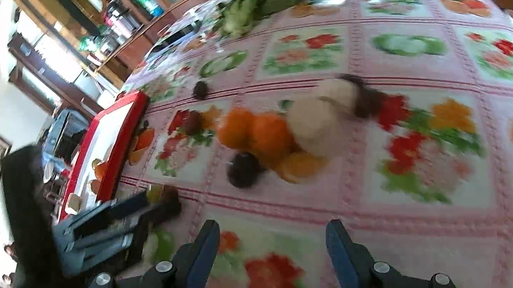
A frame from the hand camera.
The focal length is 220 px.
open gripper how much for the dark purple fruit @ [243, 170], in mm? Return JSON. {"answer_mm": 28}
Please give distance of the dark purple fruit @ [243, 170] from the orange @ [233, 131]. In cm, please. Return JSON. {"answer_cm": 3.4}
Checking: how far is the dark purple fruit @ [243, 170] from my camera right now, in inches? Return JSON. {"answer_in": 6.4}
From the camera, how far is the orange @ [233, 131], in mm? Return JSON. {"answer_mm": 173}
